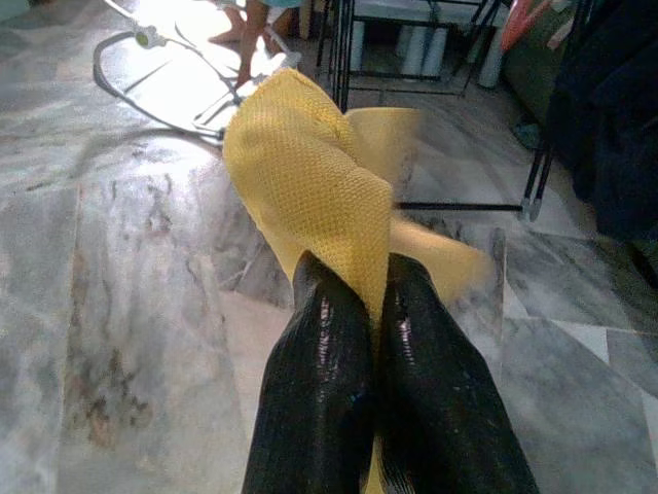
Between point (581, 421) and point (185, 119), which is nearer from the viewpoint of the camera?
point (581, 421)

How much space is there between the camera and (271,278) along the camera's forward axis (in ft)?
3.138

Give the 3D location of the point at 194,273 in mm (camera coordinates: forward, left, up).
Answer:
(938, 315, -58)

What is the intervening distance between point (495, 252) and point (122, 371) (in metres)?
0.912

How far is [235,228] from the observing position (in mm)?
1042

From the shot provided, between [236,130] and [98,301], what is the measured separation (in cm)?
90.0

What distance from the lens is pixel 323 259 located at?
0.077 metres

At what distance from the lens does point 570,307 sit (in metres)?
1.014

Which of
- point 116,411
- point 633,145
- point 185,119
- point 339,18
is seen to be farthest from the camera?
point 185,119

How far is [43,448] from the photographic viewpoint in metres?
0.681

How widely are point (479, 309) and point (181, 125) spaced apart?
40.61 inches

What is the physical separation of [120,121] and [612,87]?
1.282 meters

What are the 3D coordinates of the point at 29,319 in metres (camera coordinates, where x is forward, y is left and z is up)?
(0.822, 0.608, -0.143)

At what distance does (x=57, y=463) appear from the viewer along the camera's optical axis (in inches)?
26.36

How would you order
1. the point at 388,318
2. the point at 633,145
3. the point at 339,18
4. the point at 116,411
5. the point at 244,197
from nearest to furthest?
the point at 388,318 → the point at 244,197 → the point at 633,145 → the point at 116,411 → the point at 339,18

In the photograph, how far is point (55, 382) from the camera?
0.750m

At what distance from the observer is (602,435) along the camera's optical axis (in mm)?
820

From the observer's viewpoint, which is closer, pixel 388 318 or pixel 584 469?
pixel 388 318

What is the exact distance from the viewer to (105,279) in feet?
2.942

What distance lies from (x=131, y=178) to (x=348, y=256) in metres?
1.195

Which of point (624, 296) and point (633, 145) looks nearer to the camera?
point (633, 145)

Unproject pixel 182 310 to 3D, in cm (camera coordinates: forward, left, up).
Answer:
(87.1, 31.9, -13.2)

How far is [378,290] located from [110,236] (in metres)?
1.053
